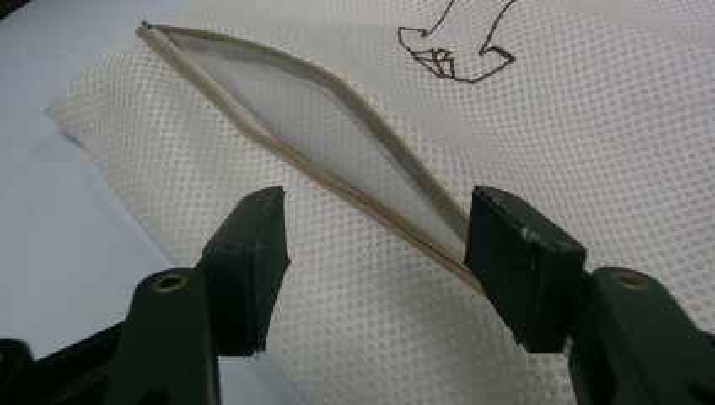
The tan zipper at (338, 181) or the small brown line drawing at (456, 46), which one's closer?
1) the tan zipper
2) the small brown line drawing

1

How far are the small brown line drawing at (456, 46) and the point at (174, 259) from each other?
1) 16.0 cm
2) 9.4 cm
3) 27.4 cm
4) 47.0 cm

1

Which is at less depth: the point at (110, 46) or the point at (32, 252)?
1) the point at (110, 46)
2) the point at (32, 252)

2

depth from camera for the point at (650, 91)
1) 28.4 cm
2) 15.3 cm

2

